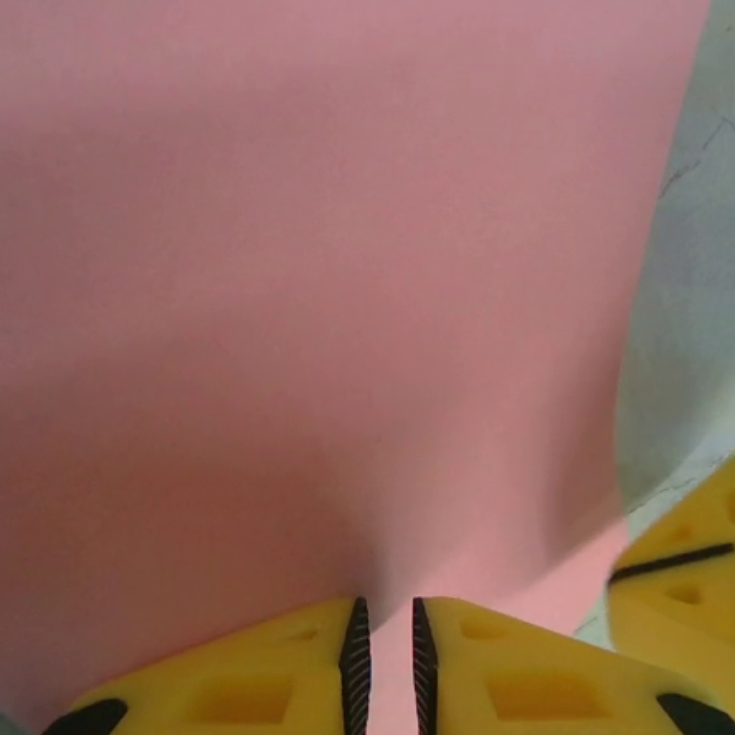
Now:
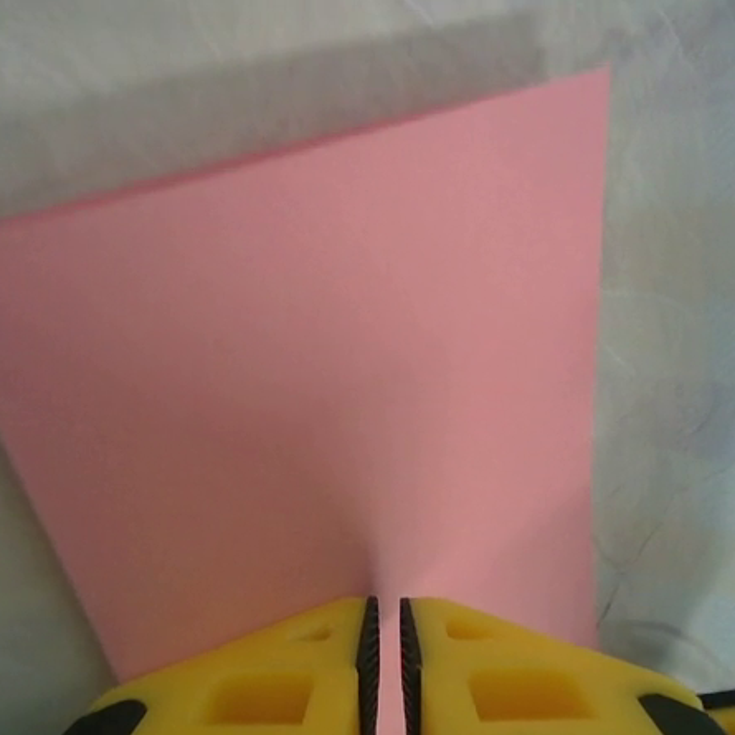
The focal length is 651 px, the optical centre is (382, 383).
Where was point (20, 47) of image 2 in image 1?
out of view
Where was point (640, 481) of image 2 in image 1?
[668, 73]
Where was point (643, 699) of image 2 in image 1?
on the gripper
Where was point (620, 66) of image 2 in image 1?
out of view
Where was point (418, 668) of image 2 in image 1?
on the gripper
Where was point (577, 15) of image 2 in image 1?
out of view
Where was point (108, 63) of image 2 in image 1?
out of view
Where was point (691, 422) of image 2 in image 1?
out of view
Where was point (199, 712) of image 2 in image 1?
on the gripper
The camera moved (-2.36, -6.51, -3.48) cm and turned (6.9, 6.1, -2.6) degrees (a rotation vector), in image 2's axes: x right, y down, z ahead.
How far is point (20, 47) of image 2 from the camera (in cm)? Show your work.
In image 1: out of view, so can't triangulate
Depth ≈ 5.5 cm
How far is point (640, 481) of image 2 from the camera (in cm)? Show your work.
In image 1: (668, 73)
Lens distortion: small
Corrected for the turn = (668, 73) rotated by (-6.9, -6.1, 2.6) degrees = (589, 185)
Parallax in y = 185 - 481 = -296 px
Pixels from centre = 185 - 383 = -198 px
Depth = (focal length · move down - pixels from centre · move ahead) / parallax = (651 · (-6.51) - (-198) · (-3.48)) / (-296) = (-4238.01 - 689.04) / (-296) = -4927.05 / (-296) = 16.6 cm
